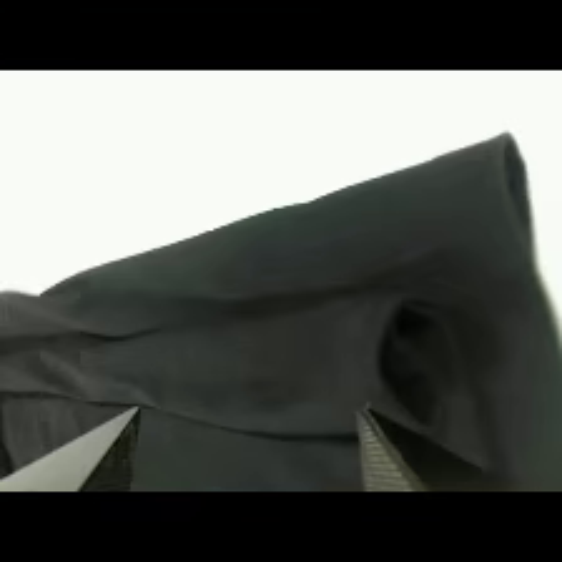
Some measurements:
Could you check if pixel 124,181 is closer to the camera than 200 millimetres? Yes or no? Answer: no
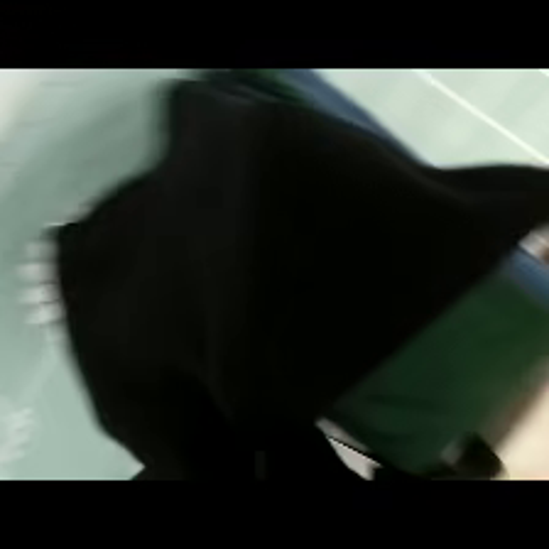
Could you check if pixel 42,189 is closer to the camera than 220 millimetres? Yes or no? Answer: no
